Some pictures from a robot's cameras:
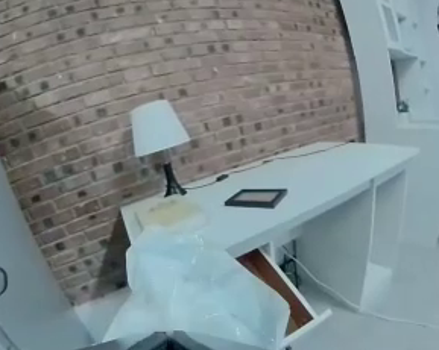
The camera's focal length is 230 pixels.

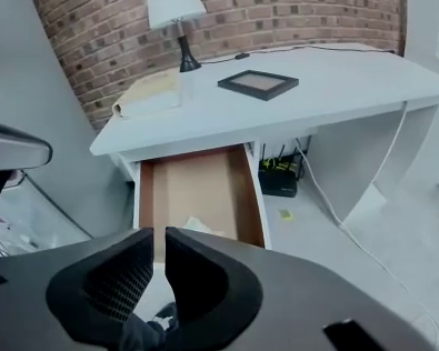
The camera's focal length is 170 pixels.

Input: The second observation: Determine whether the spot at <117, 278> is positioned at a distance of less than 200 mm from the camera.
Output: Yep
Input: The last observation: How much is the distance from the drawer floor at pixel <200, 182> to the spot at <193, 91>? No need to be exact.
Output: Looks like 258 mm.
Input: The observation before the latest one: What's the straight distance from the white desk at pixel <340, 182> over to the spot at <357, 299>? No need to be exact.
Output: Close to 682 mm.
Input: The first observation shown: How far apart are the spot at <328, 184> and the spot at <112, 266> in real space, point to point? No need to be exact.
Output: About 924 mm apart.
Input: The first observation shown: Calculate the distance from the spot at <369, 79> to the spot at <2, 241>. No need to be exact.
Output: Around 2120 mm.
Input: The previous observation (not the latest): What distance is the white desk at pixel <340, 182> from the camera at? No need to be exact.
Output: The depth is 692 mm.
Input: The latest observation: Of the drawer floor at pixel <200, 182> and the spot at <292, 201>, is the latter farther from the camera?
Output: Yep
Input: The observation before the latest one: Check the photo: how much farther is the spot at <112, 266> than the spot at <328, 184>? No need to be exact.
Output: Around 210 mm, I think.
